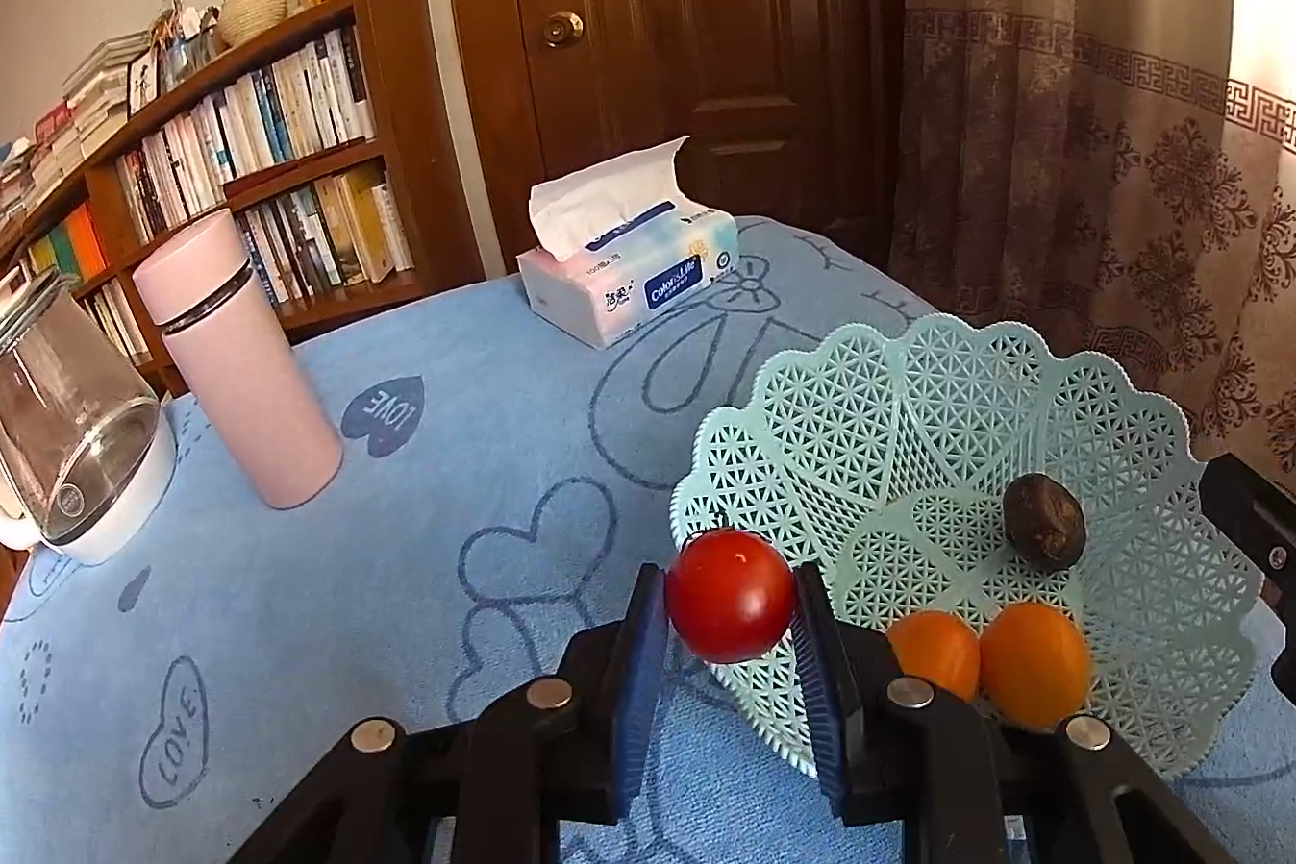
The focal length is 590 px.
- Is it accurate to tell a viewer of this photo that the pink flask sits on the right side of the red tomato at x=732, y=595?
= no
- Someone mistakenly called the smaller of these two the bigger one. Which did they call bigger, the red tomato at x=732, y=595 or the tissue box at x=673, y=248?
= the red tomato
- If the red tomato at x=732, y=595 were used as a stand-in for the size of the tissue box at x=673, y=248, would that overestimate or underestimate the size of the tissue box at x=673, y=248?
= underestimate
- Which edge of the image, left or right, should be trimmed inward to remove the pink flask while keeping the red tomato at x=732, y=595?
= left
